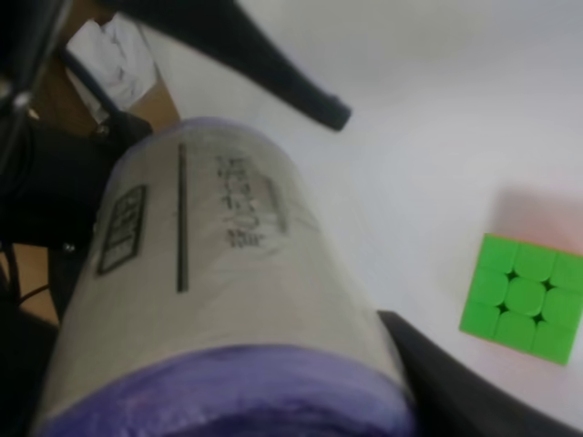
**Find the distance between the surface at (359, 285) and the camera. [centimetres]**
38.6 cm.

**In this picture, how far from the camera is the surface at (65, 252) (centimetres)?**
42.7 cm.

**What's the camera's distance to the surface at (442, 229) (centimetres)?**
35.8 cm.

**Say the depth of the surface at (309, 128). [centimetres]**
41.9 cm.

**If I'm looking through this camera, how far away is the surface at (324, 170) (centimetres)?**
40.8 cm.

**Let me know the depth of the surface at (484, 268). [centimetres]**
29.0 cm.

